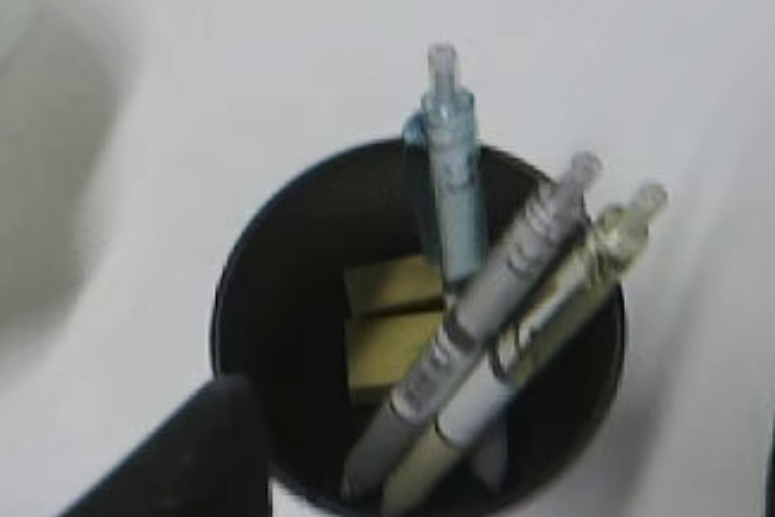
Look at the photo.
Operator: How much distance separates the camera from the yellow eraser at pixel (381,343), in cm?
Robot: It's roughly 24.3 centimetres from the lens.
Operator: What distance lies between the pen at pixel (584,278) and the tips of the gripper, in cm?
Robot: About 6.1 centimetres.
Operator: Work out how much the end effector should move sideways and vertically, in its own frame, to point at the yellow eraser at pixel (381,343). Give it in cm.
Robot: It's 2.8 centimetres to the left and 5.0 centimetres down.
